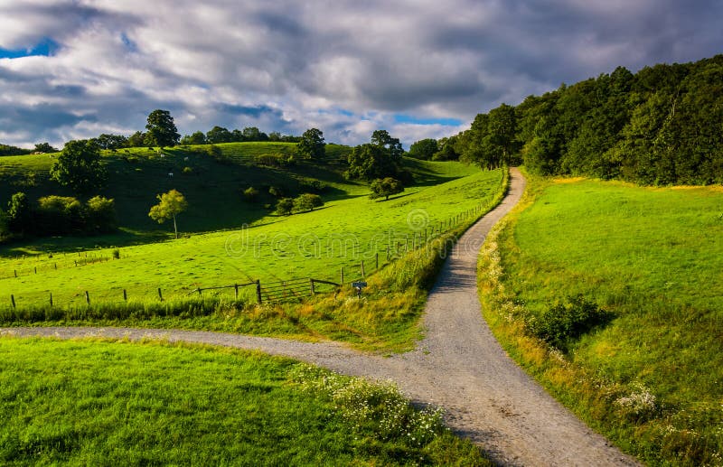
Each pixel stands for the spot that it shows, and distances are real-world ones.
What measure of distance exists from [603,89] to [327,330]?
243ft

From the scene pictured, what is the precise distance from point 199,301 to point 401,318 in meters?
14.6

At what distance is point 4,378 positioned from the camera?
11016 mm

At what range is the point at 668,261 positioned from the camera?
22344 millimetres

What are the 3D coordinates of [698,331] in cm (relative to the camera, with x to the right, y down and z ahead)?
(1490, 436, 1487)

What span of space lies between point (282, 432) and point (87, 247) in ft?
230

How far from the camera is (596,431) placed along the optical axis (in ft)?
36.6

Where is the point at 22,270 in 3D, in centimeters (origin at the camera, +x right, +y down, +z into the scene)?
(-4599, 502, 4553)

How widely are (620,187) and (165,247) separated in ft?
243

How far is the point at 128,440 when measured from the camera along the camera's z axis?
8.73 metres

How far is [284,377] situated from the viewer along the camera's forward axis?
14.0m

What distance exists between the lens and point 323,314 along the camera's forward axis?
2266 cm

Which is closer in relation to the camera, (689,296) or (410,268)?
(689,296)

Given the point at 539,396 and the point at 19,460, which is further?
the point at 539,396

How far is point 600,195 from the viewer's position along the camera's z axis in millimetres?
46844

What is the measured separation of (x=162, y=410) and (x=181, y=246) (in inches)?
2028

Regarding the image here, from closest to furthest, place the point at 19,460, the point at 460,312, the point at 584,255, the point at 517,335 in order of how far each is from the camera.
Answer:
the point at 19,460 → the point at 517,335 → the point at 460,312 → the point at 584,255

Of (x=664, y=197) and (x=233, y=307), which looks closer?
(x=233, y=307)

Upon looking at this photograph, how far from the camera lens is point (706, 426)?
10.6 metres

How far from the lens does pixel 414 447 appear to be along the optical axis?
9992 millimetres

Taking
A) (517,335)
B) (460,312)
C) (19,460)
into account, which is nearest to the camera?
(19,460)

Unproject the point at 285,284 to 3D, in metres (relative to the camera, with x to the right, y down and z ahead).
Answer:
(-6.46, 4.36, 28.44)

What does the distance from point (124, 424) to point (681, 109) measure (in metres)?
67.3
